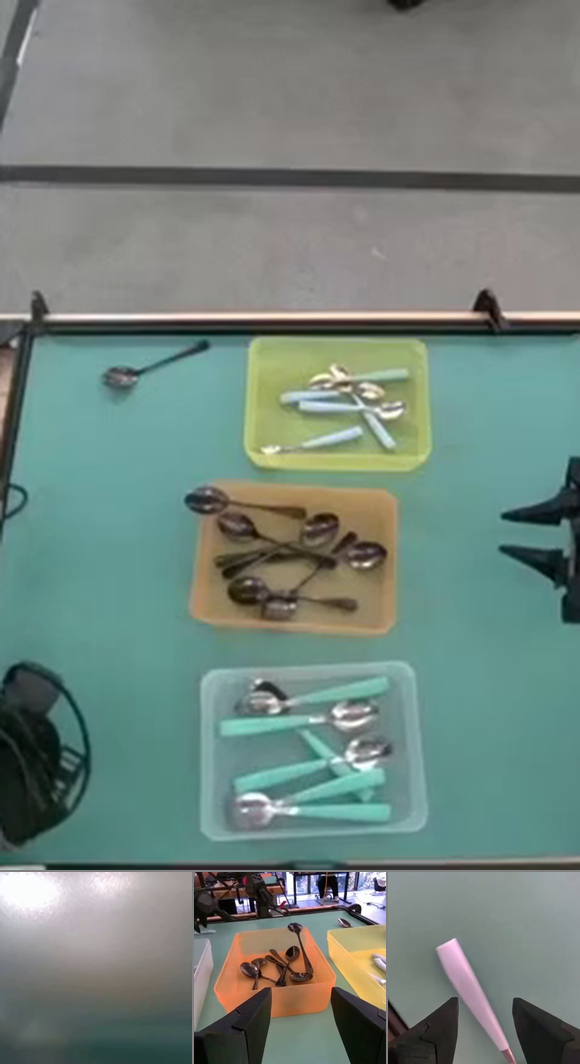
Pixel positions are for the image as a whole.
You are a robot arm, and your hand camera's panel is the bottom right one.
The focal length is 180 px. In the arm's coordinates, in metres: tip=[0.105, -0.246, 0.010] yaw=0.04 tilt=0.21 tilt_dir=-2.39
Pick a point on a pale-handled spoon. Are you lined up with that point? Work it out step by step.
Pale-handled spoon: pixel (469, 995)
Spot straight below the gripper: (491, 968)
Error right in the image ≈ -0.017 m
Error up in the image ≈ -0.025 m
Image right, in the arm's axes = (cos(yaw), sin(yaw)) = (cos(0.04), sin(0.04)) = (0.999, 0.040)
Image up, in the arm's axes = (-sin(yaw), cos(yaw)) = (-0.040, 0.999)
Move = error right * image right + error up * image up = -0.017 * (0.999, 0.040) + (-0.025) * (-0.040, 0.999) = (-0.016, -0.026) m
New position = tip + move = (0.105, -0.246) + (-0.016, -0.026) = (0.089, -0.272) m
Distance to move = sqrt((-0.016)^2 + (-0.026)^2) = 0.031 m
Lined up (within 0.02 m)? 0.031 >= 0.02, so no
